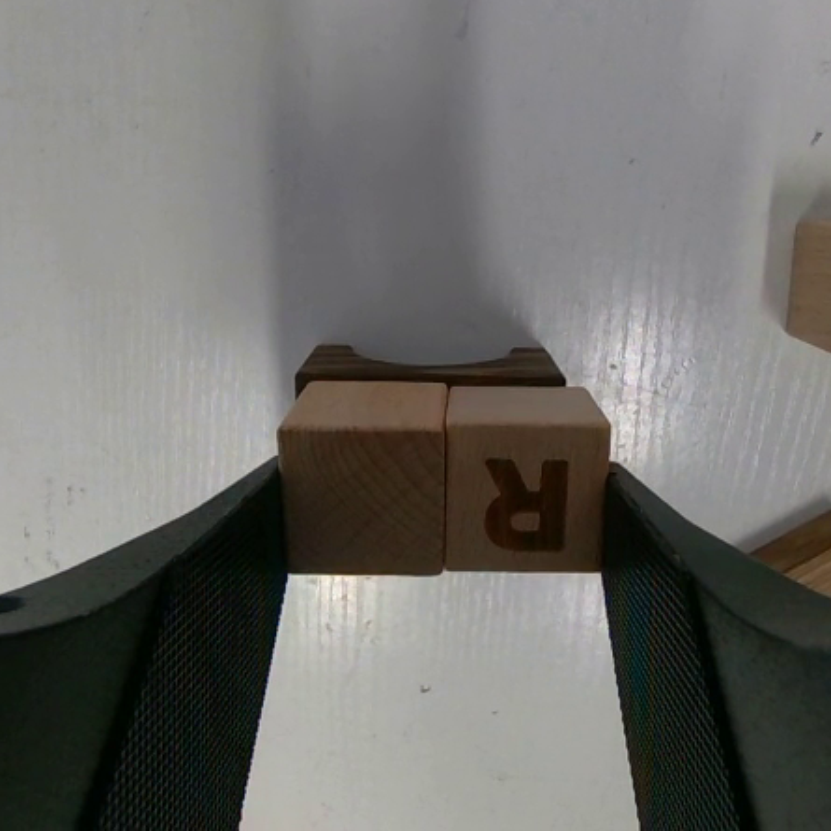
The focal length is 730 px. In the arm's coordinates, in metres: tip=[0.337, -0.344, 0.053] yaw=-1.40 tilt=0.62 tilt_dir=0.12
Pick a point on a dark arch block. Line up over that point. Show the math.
Dark arch block: pixel (428, 366)
Going straight down, the gripper lands at: (446, 474)
Error right in the picture: about -0.005 m
Error up in the picture: about 0.013 m
Picture right, in the arm's axes = (cos(yaw), sin(yaw)) = (cos(-1.40), sin(-1.40)) = (0.170, -0.985)
Picture up, in the arm's axes = (-sin(yaw), cos(yaw)) = (0.985, 0.170)
Move = error right * picture right + error up * picture up = -0.005 * (0.170, -0.985) + 0.013 * (0.985, 0.170) = (0.012, 0.007) m
New position = tip + move = (0.337, -0.344) + (0.012, 0.007) = (0.349, -0.337) m
Distance to move = sqrt(0.012^2 + 0.007^2) = 0.014 m
Already lined up (within 0.02 m)? 0.014 < 0.02, so yes
